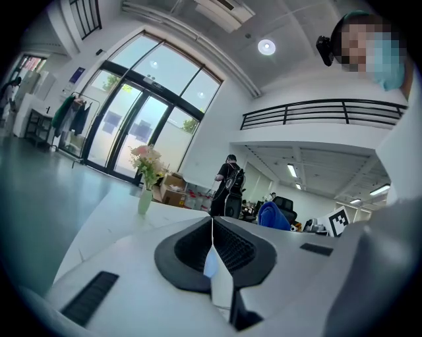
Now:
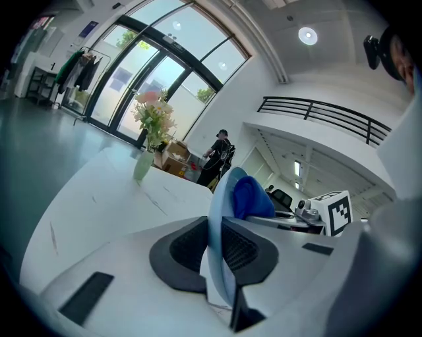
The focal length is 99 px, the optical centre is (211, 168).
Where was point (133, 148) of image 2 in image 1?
[131, 186]
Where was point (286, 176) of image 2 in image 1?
[285, 180]
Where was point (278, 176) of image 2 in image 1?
[278, 183]
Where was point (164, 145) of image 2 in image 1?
[161, 179]
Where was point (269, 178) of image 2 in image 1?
[270, 187]
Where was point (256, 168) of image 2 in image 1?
[254, 181]
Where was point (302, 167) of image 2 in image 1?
[297, 168]
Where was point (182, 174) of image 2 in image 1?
[182, 203]
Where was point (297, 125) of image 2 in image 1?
[278, 131]
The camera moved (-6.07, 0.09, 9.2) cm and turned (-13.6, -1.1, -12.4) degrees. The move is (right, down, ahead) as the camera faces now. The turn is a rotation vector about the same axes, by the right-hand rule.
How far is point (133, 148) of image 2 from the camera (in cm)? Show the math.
Same point in image 1: (131, 186)
Lens distortion: too large to triangulate
Estimated depth ≈ 202.8 cm
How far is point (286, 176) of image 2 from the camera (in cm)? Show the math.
Same point in image 1: (285, 180)
Lens distortion: too large to triangulate
Estimated depth ≈ 494.4 cm
